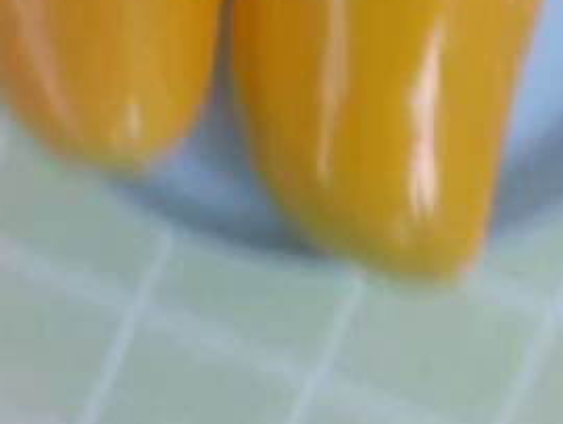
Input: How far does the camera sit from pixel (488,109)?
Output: Roughly 0.273 m.
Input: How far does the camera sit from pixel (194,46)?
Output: Roughly 0.282 m.
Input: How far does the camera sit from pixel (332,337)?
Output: Roughly 0.323 m.
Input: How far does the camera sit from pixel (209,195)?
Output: Roughly 0.315 m.
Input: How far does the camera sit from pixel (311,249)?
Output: Roughly 0.314 m.
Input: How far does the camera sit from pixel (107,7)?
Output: Roughly 0.270 m.
